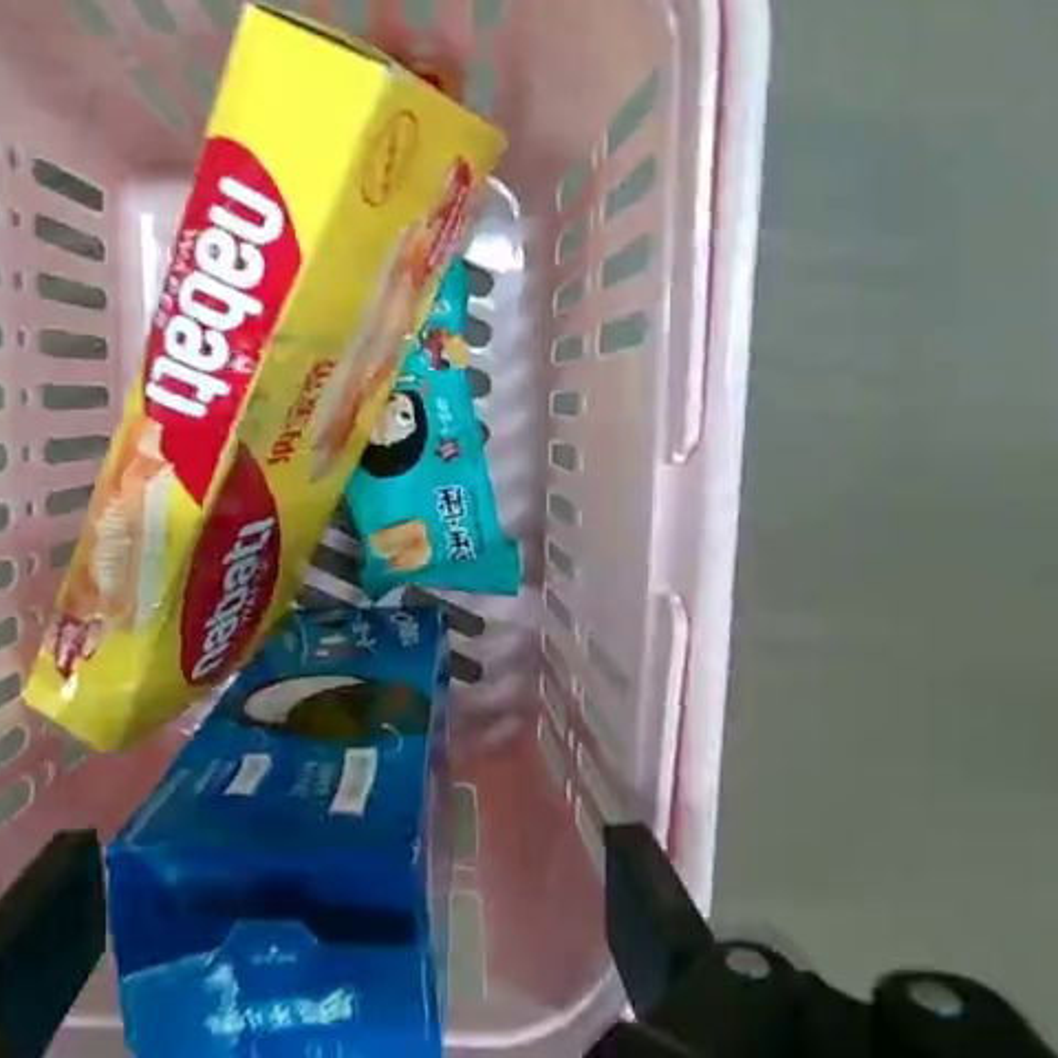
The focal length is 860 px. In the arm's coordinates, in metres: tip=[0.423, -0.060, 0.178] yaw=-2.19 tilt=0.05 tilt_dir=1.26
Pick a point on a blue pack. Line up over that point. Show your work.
Blue pack: at (281, 871)
Where the gripper would land: (368, 799)
Gap right in the picture ≈ -0.015 m
Gap up in the picture ≈ -0.007 m
Picture right, in the arm's axes = (cos(yaw), sin(yaw)) = (cos(-2.19), sin(-2.19)) = (-0.580, -0.814)
Picture up, in the arm's axes = (-sin(yaw), cos(yaw)) = (0.814, -0.580)
Move = gap right × picture right + gap up × picture up = -0.015 × (-0.580, -0.814) + (-0.007) × (0.814, -0.580) = (0.003, 0.016) m
New position = tip + move = (0.423, -0.060) + (0.003, 0.016) = (0.426, -0.044) m
Length of the move = √(0.003² + 0.016²) = 0.016 m
Lined up to begin with (within 0.02 m)? 0.016 < 0.02, so yes
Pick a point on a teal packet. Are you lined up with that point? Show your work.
Teal packet: at (422, 505)
Where the gripper would land: (368, 799)
Gap right in the picture ≈ 0.006 m
Gap up in the picture ≈ 0.046 m
Picture right, in the arm's axes = (cos(yaw), sin(yaw)) = (cos(-2.19), sin(-2.19)) = (-0.580, -0.814)
Picture up, in the arm's axes = (-sin(yaw), cos(yaw)) = (0.814, -0.580)
Move = gap right × picture right + gap up × picture up = 0.006 × (-0.580, -0.814) + 0.046 × (0.814, -0.580) = (0.034, -0.032) m
New position = tip + move = (0.423, -0.060) + (0.034, -0.032) = (0.457, -0.092) m
Length of the move = √(0.034² + (-0.032)²) = 0.047 m
Lined up (within 0.02 m)? 0.047 ≥ 0.02, so no
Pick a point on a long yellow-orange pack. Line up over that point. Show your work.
Long yellow-orange pack: at (340, 170)
Where the gripper would land: (368, 799)
Gap right in the picture ≈ -0.007 m
Gap up in the picture ≈ 0.129 m
Picture right, in the arm's axes = (cos(yaw), sin(yaw)) = (cos(-2.19), sin(-2.19)) = (-0.580, -0.814)
Picture up, in the arm's axes = (-sin(yaw), cos(yaw)) = (0.814, -0.580)
Move = gap right × picture right + gap up × picture up = -0.007 × (-0.580, -0.814) + 0.129 × (0.814, -0.580) = (0.109, -0.069) m
New position = tip + move = (0.423, -0.060) + (0.109, -0.069) = (0.532, -0.129) m
Length of the move = √(0.109² + (-0.069)²) = 0.129 m
Lined up to begin with (within 0.02 m)? 0.129 ≥ 0.02, so no
